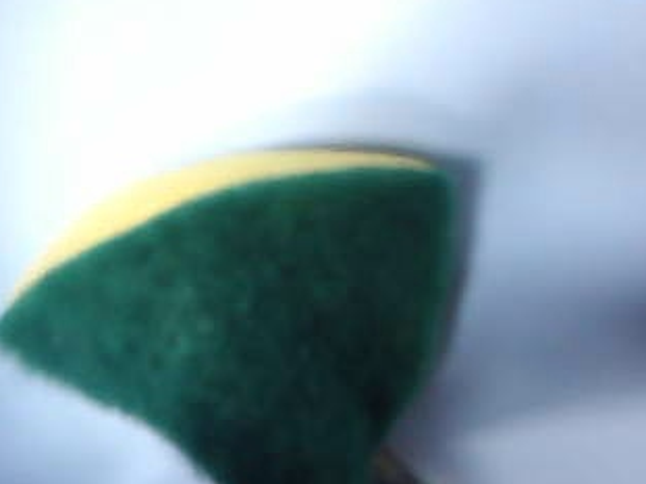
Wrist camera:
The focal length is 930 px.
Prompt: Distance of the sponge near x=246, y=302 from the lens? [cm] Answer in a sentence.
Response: The sponge near x=246, y=302 appears at a camera distance of 12.8 centimetres.

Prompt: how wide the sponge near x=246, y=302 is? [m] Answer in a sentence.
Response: The true width of the sponge near x=246, y=302 is 0.058 metres.

